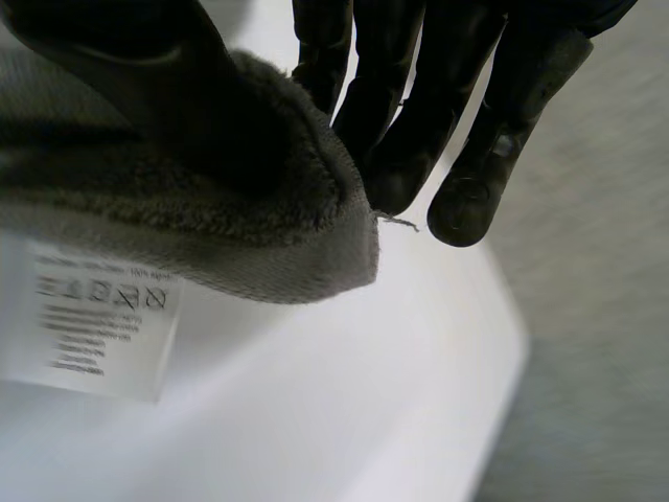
Can you tell if pixel <171, 464> is closer to the camera than pixel <317, 352>?
(A) No (B) Yes

B

Please tell me the depth of pixel <577, 103> as seen from the camera.
(A) 86.8 centimeters (B) 146.7 centimeters (C) 30.4 centimeters (D) 51.4 centimeters

D

At what distance from the camera does pixel <37, 384> appear?
(A) 38.3 centimeters (B) 19.7 centimeters (C) 74.2 centimeters (D) 143.8 centimeters

B

How far away does pixel <561, 103> sit from the point where this was shot?
(A) 36.0 centimeters (B) 75.9 centimeters (C) 52.3 centimeters (D) 110.2 centimeters

C

From this vantage point, how far off is pixel <343, 443>?
(A) 32.0 centimeters (B) 63.1 centimeters (C) 16.2 centimeters (D) 8.2 centimeters

A

